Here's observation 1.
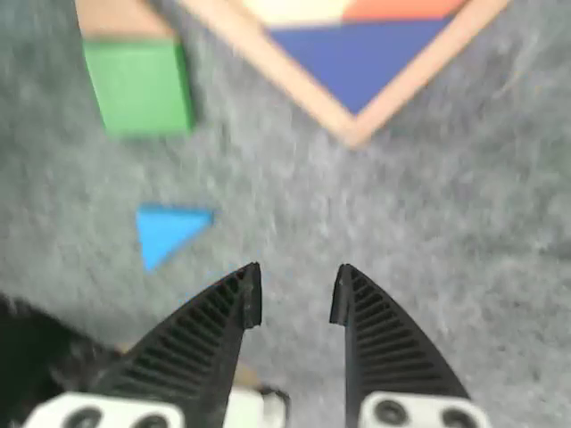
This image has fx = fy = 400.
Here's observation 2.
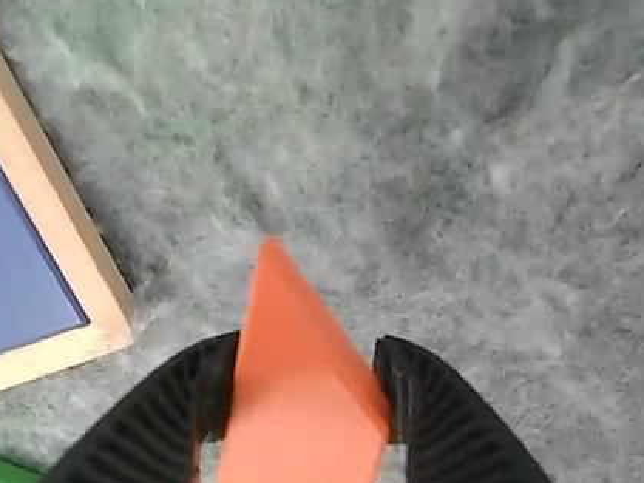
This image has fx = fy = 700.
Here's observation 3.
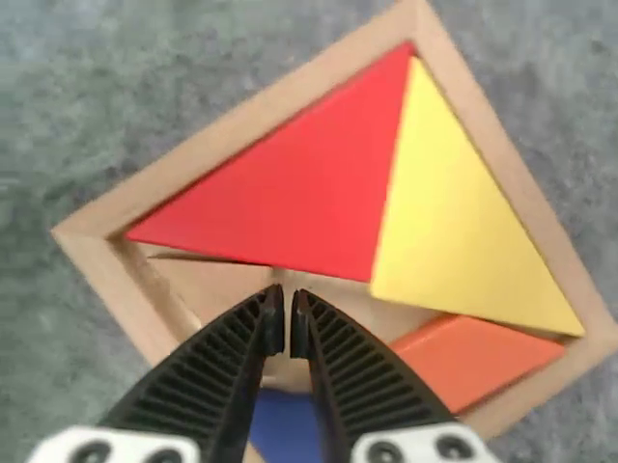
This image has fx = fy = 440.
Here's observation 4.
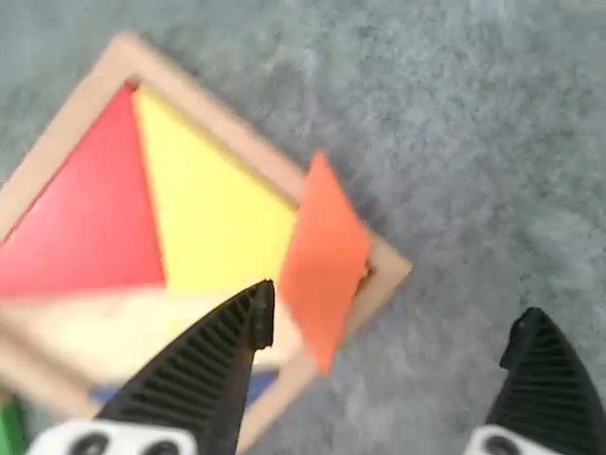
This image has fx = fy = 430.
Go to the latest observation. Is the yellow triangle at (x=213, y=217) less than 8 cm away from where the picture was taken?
No.
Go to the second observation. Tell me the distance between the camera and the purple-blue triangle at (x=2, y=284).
Roughly 19.1 cm.
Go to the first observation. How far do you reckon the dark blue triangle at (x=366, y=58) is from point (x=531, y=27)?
Roughly 6.3 cm.
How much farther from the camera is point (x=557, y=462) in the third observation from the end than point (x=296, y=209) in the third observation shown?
7.1 cm.
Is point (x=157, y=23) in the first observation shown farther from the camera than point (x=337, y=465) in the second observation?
Yes.
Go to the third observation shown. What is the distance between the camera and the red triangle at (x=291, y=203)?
Roughly 13.5 cm.
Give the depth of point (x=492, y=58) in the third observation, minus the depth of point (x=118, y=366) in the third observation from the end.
-6.7 cm.
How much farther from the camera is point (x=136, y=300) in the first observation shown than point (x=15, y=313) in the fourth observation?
7.1 cm.
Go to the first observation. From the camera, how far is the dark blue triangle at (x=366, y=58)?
Roughly 15.1 cm.
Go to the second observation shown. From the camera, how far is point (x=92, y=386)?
Roughly 21.2 cm.
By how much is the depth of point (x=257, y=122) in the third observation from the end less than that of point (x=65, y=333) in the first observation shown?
5.9 cm.
